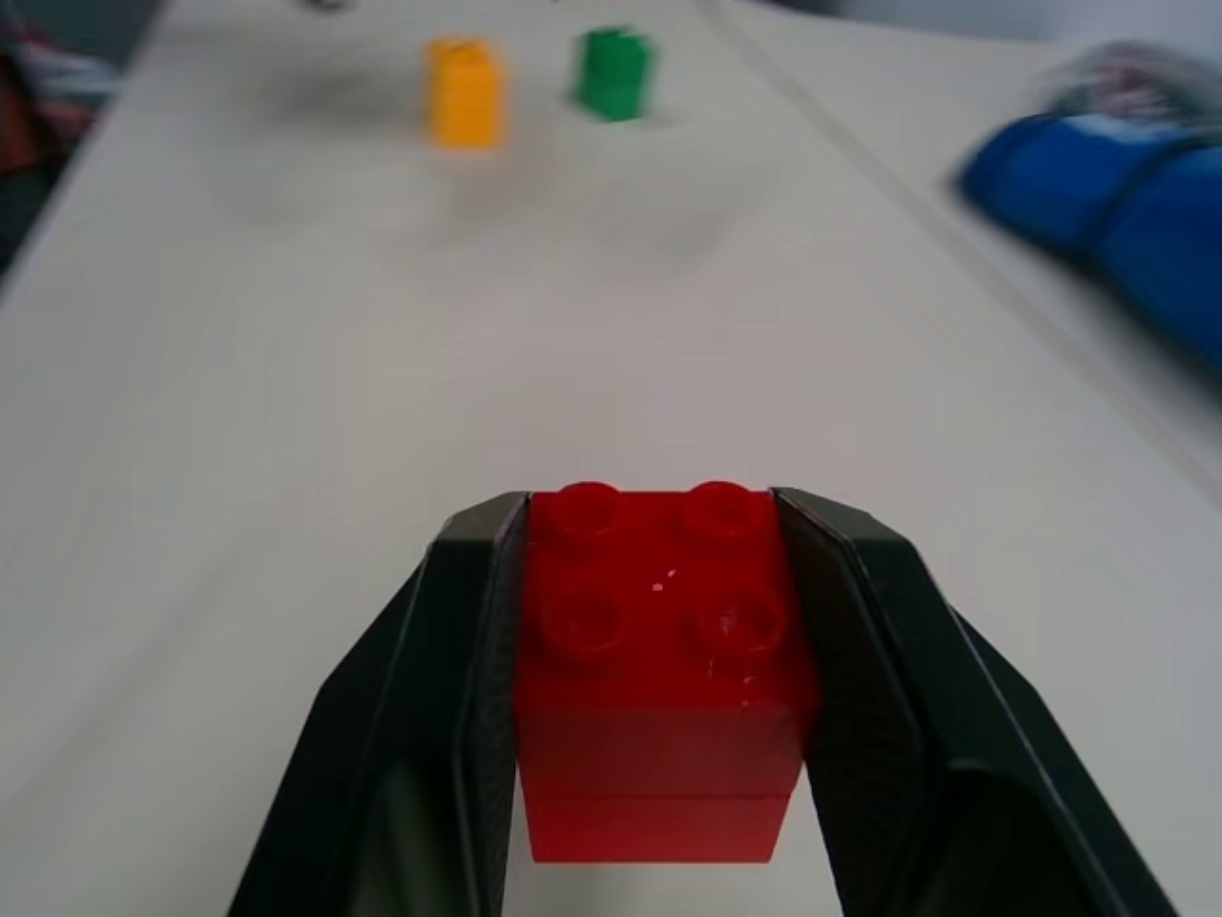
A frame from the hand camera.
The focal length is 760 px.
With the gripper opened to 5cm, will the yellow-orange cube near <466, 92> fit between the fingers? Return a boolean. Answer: True
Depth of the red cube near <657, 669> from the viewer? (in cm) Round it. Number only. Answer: 8
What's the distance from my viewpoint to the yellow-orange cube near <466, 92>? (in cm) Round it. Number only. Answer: 33
